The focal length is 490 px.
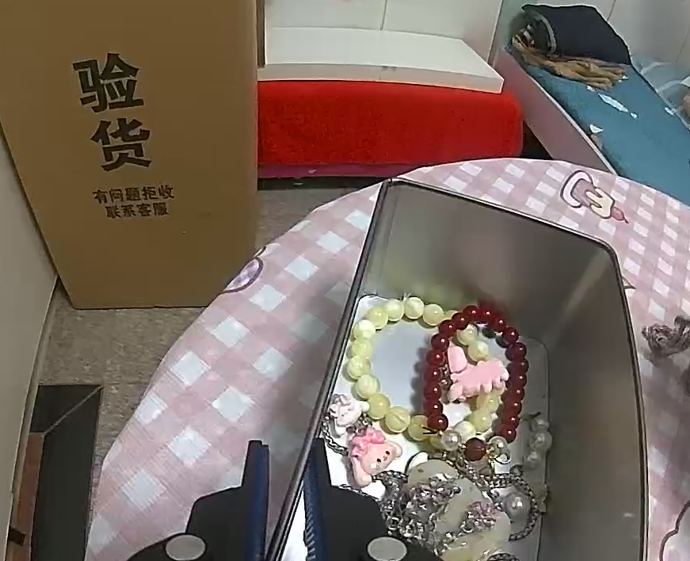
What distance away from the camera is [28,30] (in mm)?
556

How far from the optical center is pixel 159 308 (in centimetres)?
107.2

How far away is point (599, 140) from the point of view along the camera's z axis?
1.037 m

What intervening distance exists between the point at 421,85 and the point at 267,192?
516 mm

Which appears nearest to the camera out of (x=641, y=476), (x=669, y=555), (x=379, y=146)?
(x=641, y=476)

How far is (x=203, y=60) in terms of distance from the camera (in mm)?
678

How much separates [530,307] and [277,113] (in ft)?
3.468

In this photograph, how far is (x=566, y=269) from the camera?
0.183 metres

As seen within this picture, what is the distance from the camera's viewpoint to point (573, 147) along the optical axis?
1.118 metres

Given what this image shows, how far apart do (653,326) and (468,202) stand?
15.5 centimetres

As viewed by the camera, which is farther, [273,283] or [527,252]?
[273,283]

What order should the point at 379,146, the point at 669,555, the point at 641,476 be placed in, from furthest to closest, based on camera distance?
1. the point at 379,146
2. the point at 669,555
3. the point at 641,476

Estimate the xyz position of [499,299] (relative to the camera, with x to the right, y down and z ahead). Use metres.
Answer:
(0.068, 0.007, 0.207)

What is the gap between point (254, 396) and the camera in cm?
18.5

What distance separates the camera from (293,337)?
206 millimetres

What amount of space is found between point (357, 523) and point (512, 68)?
1537 millimetres

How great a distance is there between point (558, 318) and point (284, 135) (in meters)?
1.094

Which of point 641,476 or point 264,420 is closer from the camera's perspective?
point 641,476

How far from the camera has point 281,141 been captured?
3.978ft

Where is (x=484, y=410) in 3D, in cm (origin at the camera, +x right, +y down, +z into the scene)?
(5.6, 5.0, 18.5)

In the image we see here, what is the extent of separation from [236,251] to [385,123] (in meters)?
0.528

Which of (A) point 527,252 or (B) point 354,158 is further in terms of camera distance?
(B) point 354,158

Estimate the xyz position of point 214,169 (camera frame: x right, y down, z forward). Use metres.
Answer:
(-0.228, -0.202, 0.838)
